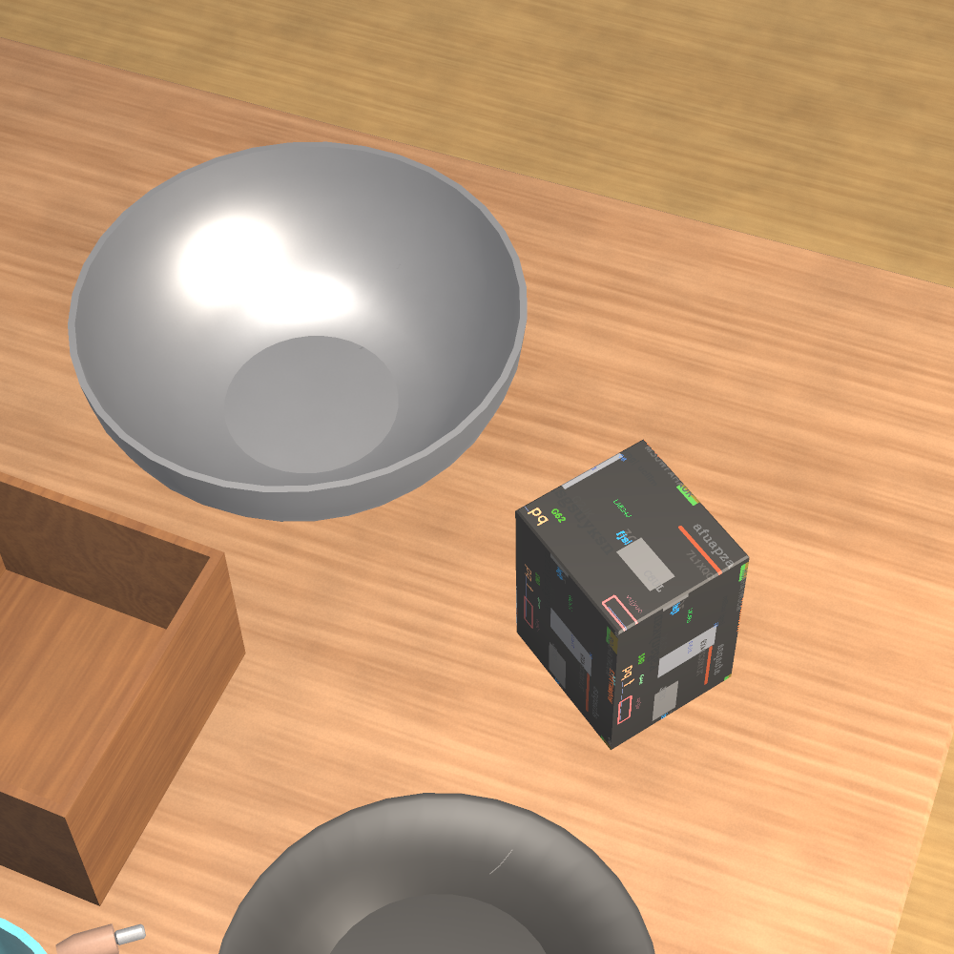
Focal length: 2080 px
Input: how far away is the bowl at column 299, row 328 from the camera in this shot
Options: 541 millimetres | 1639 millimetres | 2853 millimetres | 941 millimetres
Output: 941 millimetres
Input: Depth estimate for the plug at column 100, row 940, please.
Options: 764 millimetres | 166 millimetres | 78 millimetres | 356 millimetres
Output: 764 millimetres
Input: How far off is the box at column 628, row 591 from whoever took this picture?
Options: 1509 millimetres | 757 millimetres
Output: 757 millimetres
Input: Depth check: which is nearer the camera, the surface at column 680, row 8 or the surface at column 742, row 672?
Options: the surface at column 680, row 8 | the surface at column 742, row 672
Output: the surface at column 742, row 672
